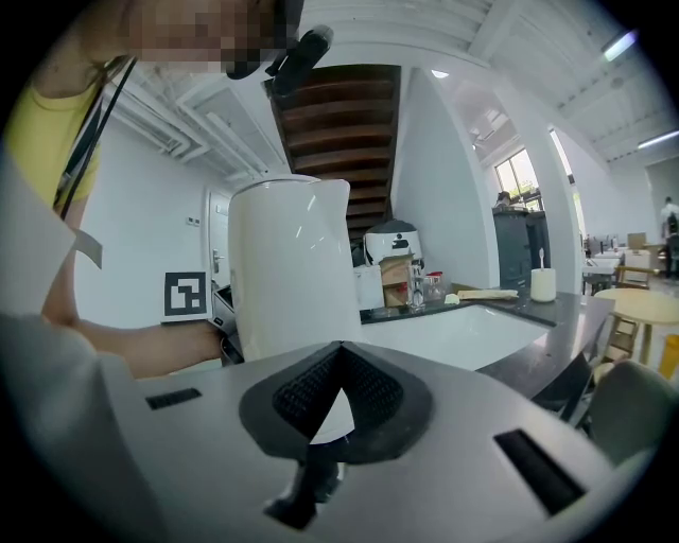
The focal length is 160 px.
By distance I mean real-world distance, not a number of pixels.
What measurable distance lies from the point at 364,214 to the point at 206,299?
2.663 meters

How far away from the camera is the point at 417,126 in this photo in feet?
3.840

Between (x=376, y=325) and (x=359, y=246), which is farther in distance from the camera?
(x=359, y=246)

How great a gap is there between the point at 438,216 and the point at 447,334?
1.141m

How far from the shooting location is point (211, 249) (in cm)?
191.0

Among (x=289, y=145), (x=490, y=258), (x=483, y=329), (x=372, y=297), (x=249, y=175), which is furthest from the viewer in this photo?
(x=249, y=175)

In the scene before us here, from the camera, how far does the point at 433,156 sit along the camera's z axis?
1.094m

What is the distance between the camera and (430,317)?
1.581 ft

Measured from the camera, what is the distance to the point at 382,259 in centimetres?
125.4

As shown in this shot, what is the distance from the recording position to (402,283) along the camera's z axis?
1236 mm

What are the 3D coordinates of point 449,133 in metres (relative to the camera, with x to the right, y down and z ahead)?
(0.765, -0.962, 0.812)

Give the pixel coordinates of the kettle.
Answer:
(292, 265)

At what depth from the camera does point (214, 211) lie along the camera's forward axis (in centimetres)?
197.2

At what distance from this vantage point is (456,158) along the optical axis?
83.9 cm

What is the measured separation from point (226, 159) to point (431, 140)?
254.9 centimetres

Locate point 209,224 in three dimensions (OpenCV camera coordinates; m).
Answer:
(-1.896, -0.627, 1.881)

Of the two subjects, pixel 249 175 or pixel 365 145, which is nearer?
pixel 365 145

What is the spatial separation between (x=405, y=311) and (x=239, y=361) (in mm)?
512
